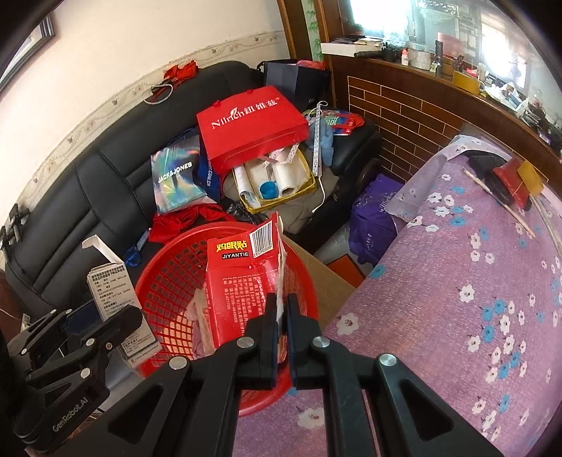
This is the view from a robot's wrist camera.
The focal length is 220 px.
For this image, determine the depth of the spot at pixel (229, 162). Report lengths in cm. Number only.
67.0

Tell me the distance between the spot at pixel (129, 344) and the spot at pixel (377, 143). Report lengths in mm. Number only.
1045

